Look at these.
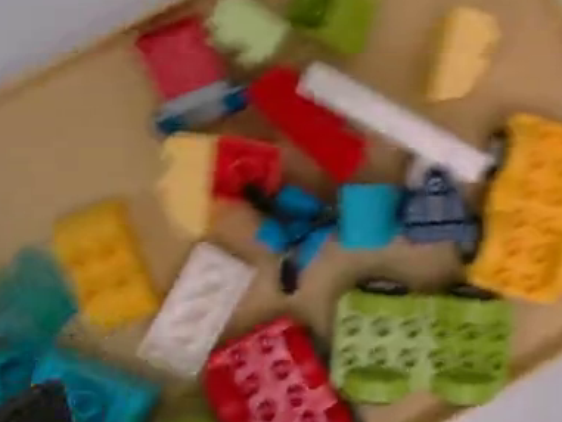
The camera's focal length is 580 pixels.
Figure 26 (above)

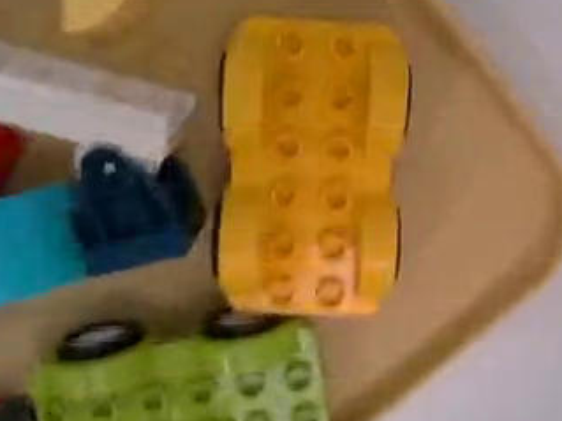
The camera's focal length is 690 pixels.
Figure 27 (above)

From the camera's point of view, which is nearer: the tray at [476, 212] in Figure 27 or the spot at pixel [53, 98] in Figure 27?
The spot at pixel [53, 98] in Figure 27
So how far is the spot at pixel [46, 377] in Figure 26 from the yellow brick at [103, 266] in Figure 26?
About 0.061 m
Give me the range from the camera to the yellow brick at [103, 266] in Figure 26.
About 0.303 m
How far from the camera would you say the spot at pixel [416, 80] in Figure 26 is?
About 0.311 m
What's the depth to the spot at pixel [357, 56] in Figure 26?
About 0.310 m
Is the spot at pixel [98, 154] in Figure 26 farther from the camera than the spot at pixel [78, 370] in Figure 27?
Yes
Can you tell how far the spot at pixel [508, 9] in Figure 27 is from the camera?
About 0.233 m
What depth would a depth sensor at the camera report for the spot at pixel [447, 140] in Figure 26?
About 0.275 m
